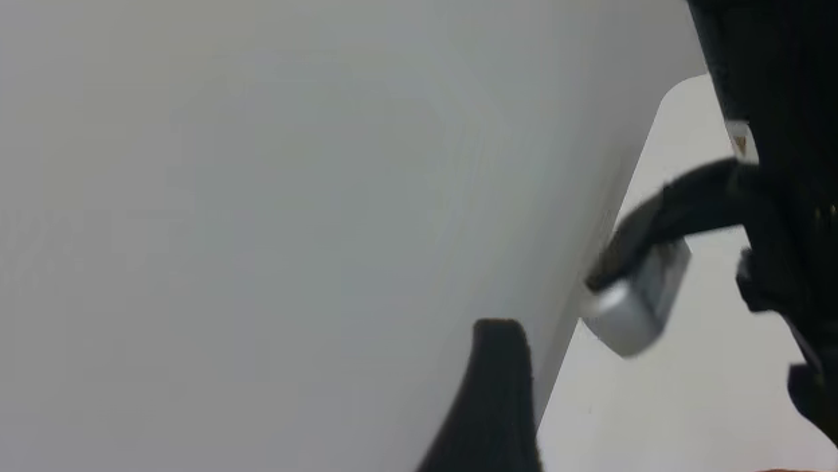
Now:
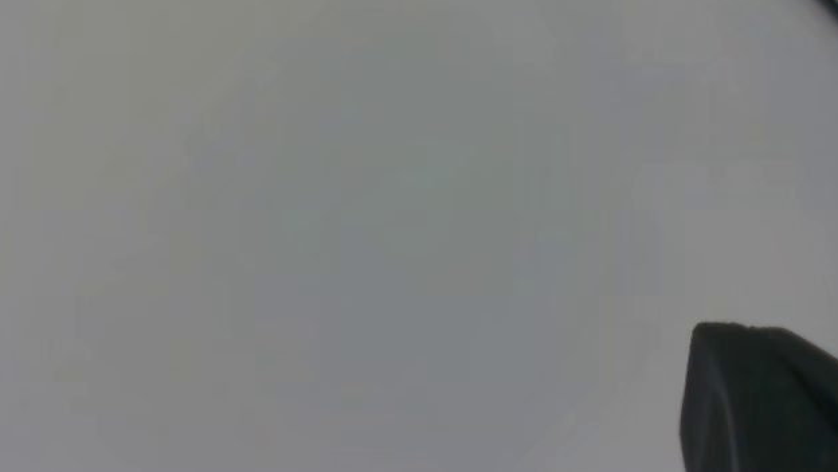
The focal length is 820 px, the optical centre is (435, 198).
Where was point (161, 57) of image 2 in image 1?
out of view
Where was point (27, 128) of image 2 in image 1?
out of view
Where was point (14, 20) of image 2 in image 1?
out of view
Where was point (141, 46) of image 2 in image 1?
out of view
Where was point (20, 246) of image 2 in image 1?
out of view
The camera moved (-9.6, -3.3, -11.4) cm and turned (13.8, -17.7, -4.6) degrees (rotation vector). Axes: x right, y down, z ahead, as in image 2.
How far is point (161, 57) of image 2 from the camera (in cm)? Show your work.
In image 1: out of view, so can't triangulate
Estimated depth ~ 70.2 cm
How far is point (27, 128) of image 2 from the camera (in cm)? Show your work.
In image 1: out of view, so can't triangulate
Estimated depth ~ 67.4 cm
